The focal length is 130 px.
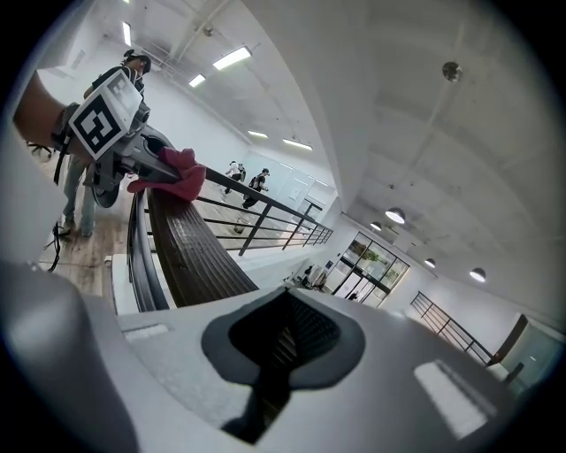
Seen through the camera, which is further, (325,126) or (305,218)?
(305,218)

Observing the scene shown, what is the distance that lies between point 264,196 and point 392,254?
7.686 metres

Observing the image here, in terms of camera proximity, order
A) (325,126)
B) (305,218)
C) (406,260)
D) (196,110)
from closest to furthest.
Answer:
(325,126) → (305,218) → (196,110) → (406,260)

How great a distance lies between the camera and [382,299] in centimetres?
589.8

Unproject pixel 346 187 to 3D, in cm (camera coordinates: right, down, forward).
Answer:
(167.4, -100.0, 356.7)

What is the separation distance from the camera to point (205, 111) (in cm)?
394.0

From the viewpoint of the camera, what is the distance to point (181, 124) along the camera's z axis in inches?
142.34

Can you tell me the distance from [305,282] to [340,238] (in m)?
3.186

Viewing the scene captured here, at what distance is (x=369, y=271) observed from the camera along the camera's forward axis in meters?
6.408

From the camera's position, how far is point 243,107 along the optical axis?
442.7 cm

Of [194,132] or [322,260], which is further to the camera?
[322,260]

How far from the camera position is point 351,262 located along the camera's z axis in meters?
6.817

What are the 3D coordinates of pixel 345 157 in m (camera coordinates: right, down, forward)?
(1.091, -1.229, 2.263)

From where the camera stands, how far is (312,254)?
4405 millimetres

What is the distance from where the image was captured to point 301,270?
759.9 centimetres

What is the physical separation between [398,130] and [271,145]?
5.227m

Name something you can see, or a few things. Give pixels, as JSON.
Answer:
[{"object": "cloth", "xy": [191, 184]}, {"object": "handrail", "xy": [190, 251]}]

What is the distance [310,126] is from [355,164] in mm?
2159
